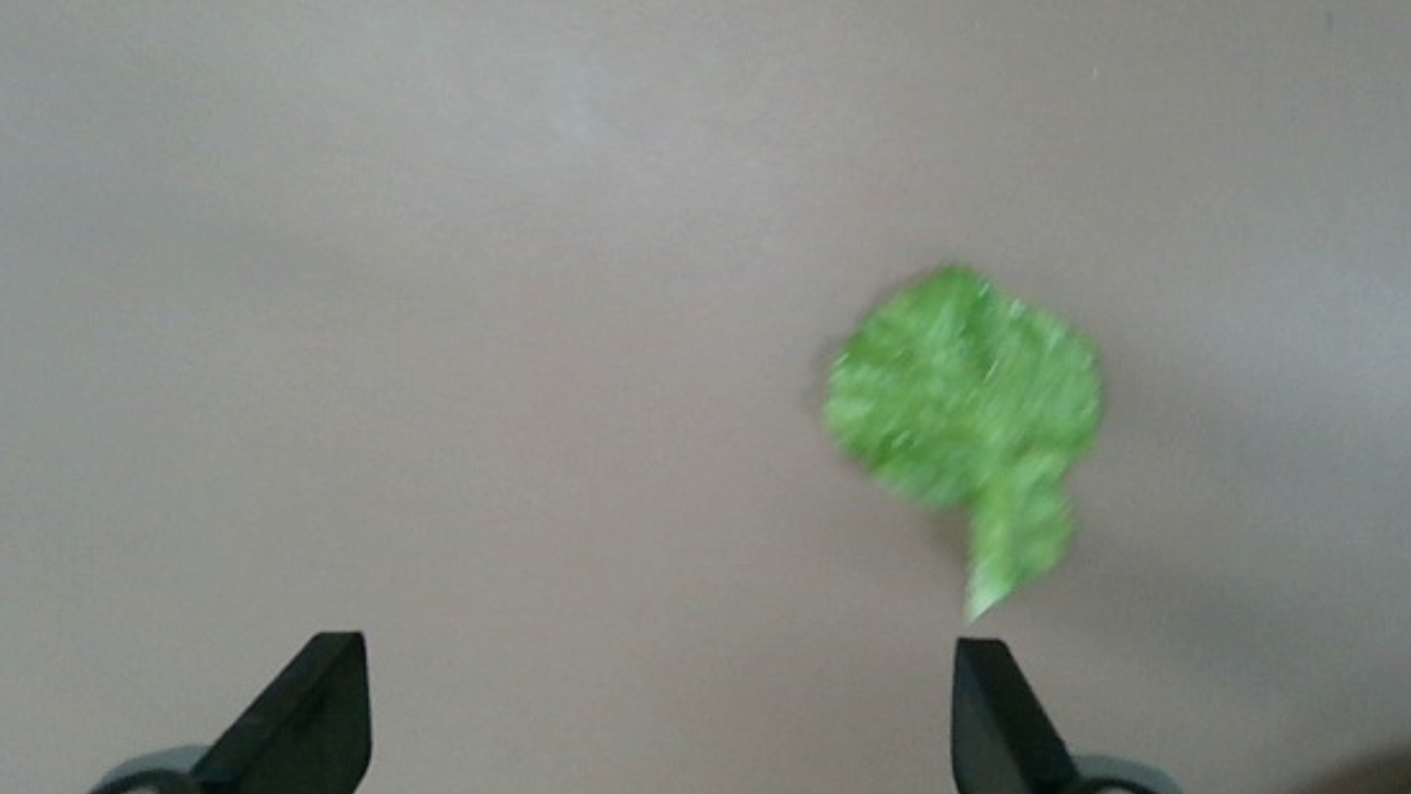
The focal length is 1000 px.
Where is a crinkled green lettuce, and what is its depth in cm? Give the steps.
Location: (961, 390)
Edges: (892, 297), (1069, 535)
Size in the image = √((1069 − 892)² + (535 − 297)²) = 297 px
True size ≈ 14.6 cm
Distance = focal length × true size ÷ size in the image = 1000 × 14.6 ÷ 297 = 49.2 cm
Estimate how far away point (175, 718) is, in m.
0.57
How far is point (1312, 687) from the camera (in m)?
0.48
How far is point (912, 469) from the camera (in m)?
0.49
